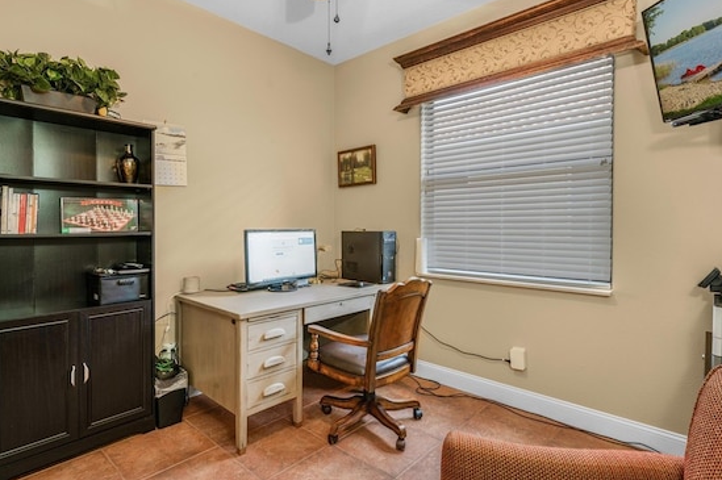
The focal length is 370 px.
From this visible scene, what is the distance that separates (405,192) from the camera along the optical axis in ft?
10.0

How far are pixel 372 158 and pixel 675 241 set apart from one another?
2.10 metres

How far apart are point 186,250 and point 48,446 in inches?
48.9

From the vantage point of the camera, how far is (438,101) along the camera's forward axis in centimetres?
283

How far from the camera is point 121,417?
2046 mm

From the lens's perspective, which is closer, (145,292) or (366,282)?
(145,292)

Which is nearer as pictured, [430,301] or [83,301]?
[83,301]

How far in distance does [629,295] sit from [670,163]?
0.73 meters

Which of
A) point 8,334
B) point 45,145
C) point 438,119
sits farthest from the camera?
point 438,119

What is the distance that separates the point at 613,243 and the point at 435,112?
150cm

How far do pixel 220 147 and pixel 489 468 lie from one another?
258 centimetres

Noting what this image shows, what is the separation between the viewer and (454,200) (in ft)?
9.18

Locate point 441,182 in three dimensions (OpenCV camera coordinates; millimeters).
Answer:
(611, -444, 2849)

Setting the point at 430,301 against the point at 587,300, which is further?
the point at 430,301

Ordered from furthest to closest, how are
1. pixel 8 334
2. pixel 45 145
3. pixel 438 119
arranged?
pixel 438 119
pixel 45 145
pixel 8 334

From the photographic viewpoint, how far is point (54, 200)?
2032 mm

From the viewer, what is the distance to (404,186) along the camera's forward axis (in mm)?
3052

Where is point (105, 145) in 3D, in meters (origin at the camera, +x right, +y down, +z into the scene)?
(-1.54, -0.57, 2.21)

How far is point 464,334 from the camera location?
8.95ft

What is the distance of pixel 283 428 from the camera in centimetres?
222

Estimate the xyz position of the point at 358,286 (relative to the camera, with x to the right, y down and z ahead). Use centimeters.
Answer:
(-2, 34, 276)

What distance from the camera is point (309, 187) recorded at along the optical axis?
3395mm

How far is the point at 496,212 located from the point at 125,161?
7.76 ft
